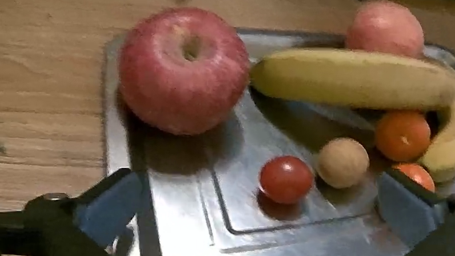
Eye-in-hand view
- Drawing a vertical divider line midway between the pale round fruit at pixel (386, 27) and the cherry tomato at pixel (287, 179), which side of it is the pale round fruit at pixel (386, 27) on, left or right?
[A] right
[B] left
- A
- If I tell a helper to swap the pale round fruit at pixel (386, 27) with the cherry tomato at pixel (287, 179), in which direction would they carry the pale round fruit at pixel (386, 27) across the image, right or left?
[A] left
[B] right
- A
